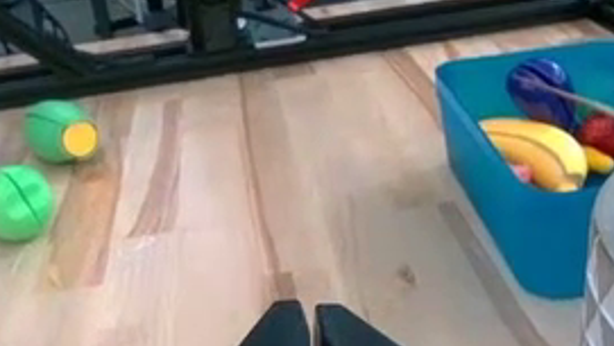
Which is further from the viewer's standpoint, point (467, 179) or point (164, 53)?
point (164, 53)

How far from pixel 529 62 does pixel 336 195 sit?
15.4 cm

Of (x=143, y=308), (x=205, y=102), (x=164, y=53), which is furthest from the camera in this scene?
(x=164, y=53)

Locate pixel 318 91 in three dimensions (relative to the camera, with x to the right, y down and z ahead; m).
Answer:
(0.009, -0.073, 0.676)

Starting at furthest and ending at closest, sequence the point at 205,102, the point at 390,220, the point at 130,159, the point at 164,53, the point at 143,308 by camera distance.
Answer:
the point at 164,53, the point at 205,102, the point at 130,159, the point at 390,220, the point at 143,308

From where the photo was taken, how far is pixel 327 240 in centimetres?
44.8

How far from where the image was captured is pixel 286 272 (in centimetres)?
42.2

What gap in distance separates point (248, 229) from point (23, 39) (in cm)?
39.9

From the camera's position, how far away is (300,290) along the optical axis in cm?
40.7

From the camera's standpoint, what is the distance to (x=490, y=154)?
1.294 ft

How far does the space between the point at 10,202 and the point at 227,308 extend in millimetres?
176

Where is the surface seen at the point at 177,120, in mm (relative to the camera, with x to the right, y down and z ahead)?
(-115, -45, 649)

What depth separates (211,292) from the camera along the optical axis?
41.2 cm

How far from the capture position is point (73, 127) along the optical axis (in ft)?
1.873

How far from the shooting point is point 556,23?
2.522 feet

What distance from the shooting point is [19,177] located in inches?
18.91

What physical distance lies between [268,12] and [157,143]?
0.835 ft

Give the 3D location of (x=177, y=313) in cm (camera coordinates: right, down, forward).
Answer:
(-7.1, 7.7, 39.8)

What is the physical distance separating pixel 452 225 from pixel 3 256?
0.286 m

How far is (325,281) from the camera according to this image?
41.2cm

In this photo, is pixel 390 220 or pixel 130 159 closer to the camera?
pixel 390 220

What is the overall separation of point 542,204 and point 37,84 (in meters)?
0.543

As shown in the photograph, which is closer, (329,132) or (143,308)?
(143,308)
